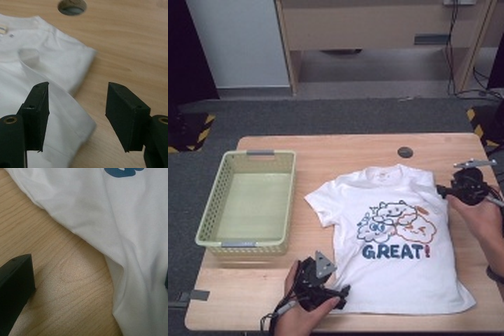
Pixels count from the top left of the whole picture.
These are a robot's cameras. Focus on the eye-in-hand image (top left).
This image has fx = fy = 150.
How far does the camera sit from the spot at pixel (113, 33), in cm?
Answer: approx. 23.3 centimetres
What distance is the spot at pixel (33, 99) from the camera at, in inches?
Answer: approx. 3.0 inches
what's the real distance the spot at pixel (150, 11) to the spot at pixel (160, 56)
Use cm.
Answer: approx. 9.1 centimetres
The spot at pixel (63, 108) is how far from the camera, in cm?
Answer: approx. 16.6 centimetres
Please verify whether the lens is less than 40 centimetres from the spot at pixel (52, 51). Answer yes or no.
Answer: yes
